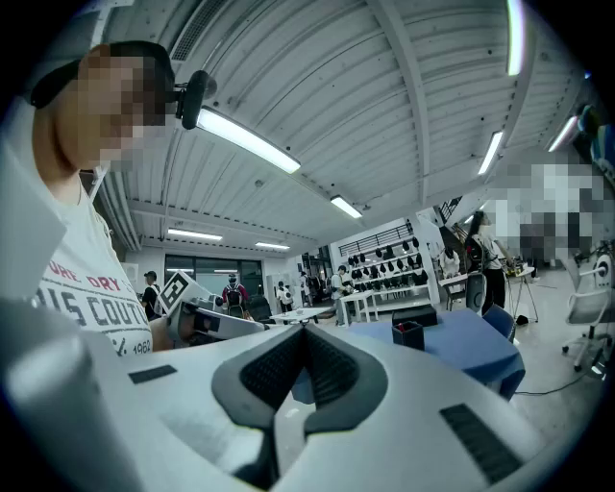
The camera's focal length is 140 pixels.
depth reading for the pen holder at (407, 333): 0.39m.
point (322, 280) depth from viewpoint: 4.85m.
point (364, 223) camera range: 4.23m.
